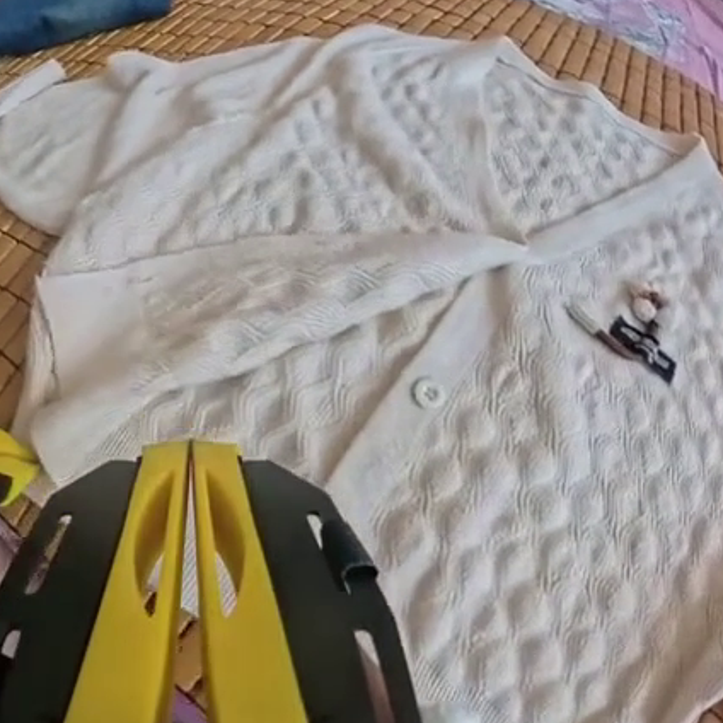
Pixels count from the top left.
What's the camera depth reading for point <277, 413>, in mm? -> Measured from the camera, point <277, 413> is 266 mm away.
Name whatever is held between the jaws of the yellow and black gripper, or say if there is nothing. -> nothing visible
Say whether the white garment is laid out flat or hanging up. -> laid out flat
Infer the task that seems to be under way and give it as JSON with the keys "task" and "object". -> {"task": "arranging or folding clothing", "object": "white knitted garment"}
Check the photo: how much farther is point <113, 92> than the cardigan at <456, 428>, in mm? -> Compared with the cardigan at <456, 428>, point <113, 92> is farther from the lens by 135 mm.
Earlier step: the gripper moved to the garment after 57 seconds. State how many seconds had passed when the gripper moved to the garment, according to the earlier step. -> The gripper moved to the garment after 57 seconds.
